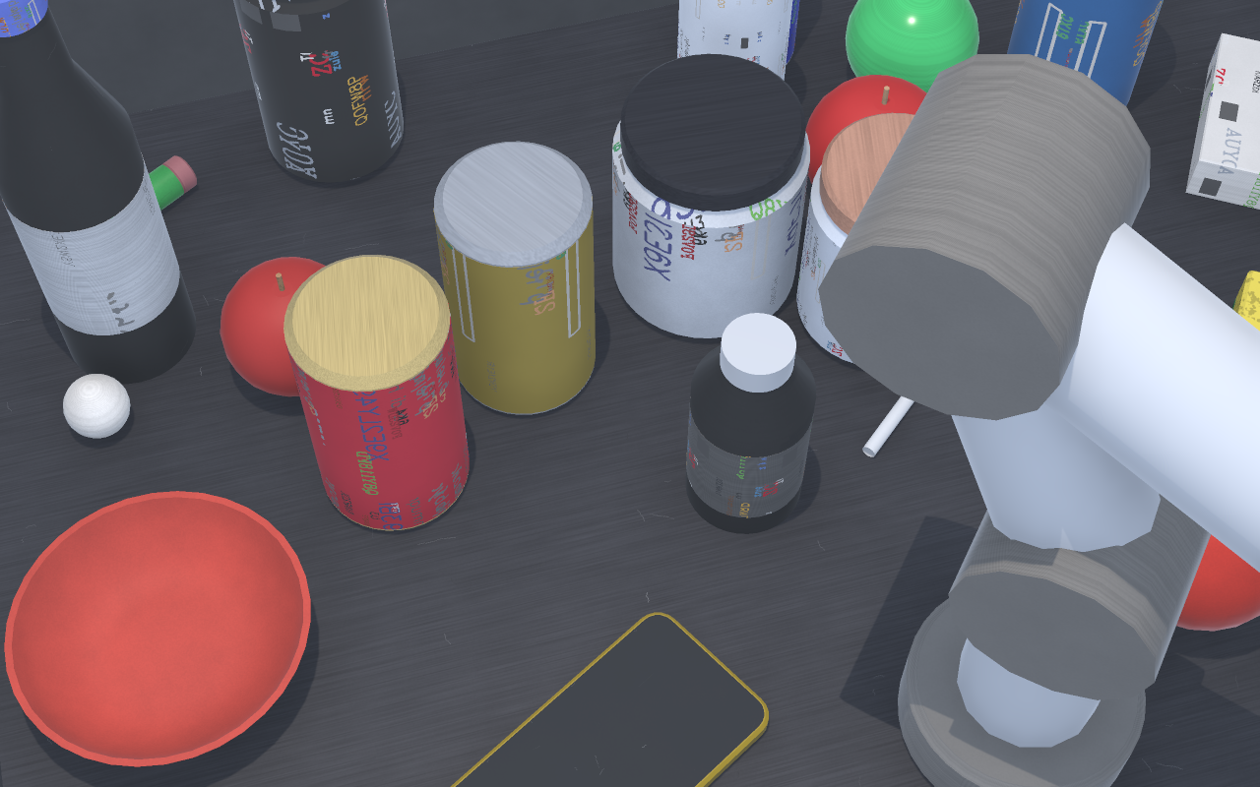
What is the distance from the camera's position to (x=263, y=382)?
833 mm

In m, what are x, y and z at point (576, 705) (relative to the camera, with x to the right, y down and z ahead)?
(-0.022, 0.129, 0.773)

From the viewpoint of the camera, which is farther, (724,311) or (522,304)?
(724,311)

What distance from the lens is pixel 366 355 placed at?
28.74 inches

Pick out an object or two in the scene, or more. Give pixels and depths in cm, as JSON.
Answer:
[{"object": "bottle", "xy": [749, 427], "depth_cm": 75.8}]

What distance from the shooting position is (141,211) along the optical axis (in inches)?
31.13

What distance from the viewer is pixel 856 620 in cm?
80.4

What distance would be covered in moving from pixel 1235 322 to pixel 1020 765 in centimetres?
25.3

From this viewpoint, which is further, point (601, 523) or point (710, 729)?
point (601, 523)

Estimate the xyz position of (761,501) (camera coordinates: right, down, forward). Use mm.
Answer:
(56, 46, 803)

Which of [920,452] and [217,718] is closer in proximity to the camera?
[217,718]

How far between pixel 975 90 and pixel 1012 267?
6.5cm

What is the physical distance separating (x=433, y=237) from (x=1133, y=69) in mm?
355

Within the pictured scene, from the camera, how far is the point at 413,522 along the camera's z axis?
81.9 centimetres

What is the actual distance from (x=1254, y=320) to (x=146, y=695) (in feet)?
1.70

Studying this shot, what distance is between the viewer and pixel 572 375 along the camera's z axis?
84.4 centimetres

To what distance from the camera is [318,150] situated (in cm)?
90.5

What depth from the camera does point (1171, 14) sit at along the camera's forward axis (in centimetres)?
99.8
